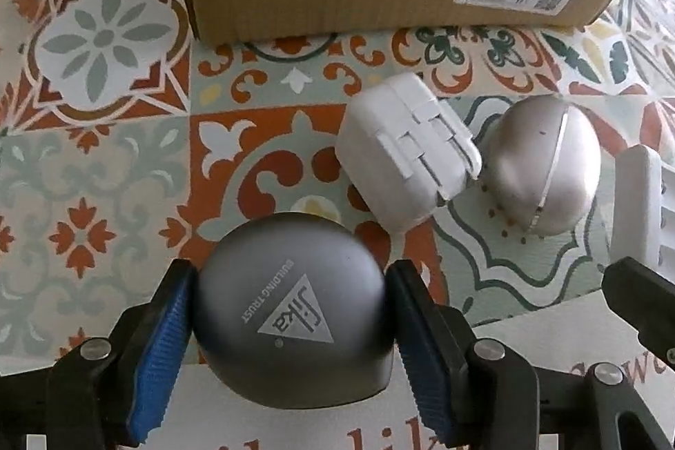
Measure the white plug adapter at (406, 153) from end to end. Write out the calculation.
Physical size: about 4.3 cm
Edges: (361, 93), (443, 202)
Size in pixels = sqrt((443 - 361)^2 + (202 - 93)^2) = 136 px
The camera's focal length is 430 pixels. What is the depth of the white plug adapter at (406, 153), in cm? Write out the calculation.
Distance from the camera = focal length * physical size / size in pixels = 430 * 4.3 / 136 = 13.6 cm
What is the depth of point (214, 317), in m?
0.10
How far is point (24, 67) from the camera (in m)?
0.19
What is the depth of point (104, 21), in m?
0.20
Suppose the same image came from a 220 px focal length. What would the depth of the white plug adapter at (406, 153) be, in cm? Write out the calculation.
Distance from the camera = focal length * physical size / size in pixels = 220 * 4.3 / 136 = 7.0 cm
